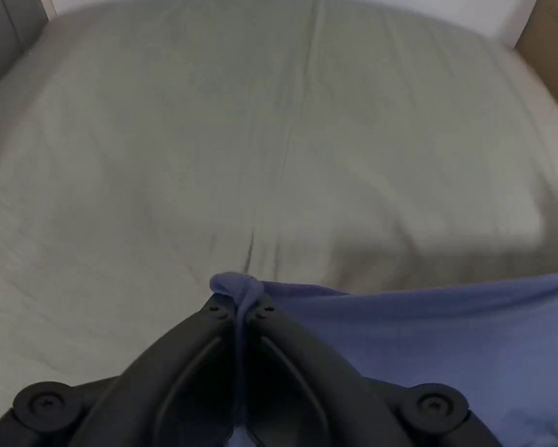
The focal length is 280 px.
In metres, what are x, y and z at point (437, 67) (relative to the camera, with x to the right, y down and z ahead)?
(0.306, -0.267, 0.407)

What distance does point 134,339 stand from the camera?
19.2 centimetres

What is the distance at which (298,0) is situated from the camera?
1.534 ft

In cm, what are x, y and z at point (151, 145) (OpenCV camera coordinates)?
(-13.7, -8.1, 26.7)

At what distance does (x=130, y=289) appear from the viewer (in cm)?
20.8

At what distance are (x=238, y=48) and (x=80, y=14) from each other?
0.487m

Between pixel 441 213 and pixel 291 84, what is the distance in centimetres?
24.1

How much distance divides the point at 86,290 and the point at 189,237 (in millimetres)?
106

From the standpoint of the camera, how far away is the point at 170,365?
2.61 inches

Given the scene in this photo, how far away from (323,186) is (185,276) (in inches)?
6.00

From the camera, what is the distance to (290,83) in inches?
13.00

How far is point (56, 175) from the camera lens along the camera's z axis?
0.781ft

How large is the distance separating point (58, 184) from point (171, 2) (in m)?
0.484

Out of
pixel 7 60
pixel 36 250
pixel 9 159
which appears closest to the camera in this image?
pixel 36 250

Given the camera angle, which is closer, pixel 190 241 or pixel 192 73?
pixel 190 241

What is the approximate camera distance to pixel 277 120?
299 mm

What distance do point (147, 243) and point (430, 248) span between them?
0.873 feet

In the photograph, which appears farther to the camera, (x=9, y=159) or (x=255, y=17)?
(x=255, y=17)

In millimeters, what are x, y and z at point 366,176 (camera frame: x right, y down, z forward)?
(91, -46, 279)

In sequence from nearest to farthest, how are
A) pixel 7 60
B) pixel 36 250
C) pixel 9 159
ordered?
pixel 36 250
pixel 9 159
pixel 7 60

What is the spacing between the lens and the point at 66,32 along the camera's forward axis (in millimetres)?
374

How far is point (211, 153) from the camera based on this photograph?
27.1cm

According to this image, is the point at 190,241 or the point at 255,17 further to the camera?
the point at 255,17
